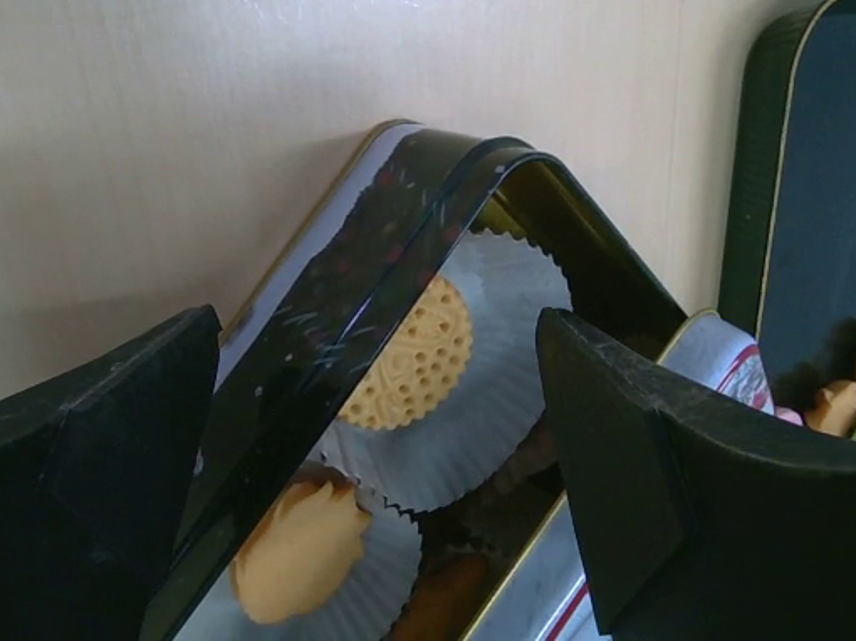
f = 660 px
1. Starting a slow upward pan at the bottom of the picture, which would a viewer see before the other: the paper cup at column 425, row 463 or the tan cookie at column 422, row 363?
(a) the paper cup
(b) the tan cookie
a
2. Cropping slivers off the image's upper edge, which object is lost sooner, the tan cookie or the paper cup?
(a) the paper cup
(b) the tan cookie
b
